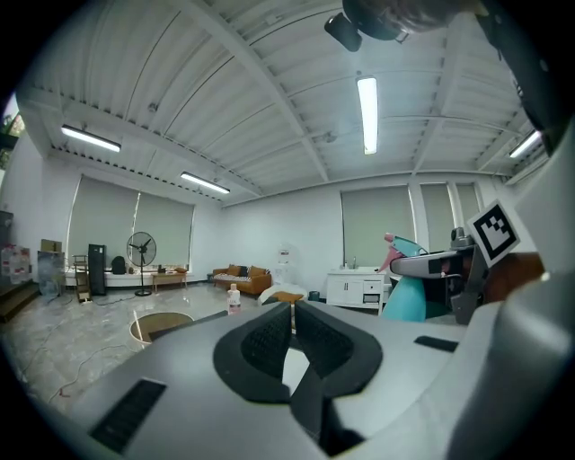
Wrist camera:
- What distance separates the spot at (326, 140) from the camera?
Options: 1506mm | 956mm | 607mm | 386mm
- 1506mm
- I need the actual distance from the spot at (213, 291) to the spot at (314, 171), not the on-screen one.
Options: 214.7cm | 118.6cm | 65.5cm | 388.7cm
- 388.7cm
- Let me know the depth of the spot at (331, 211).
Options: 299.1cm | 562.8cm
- 299.1cm
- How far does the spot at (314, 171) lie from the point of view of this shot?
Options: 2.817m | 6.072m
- 2.817m
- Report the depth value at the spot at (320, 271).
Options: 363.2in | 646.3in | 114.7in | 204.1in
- 114.7in
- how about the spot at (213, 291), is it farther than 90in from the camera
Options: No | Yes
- Yes
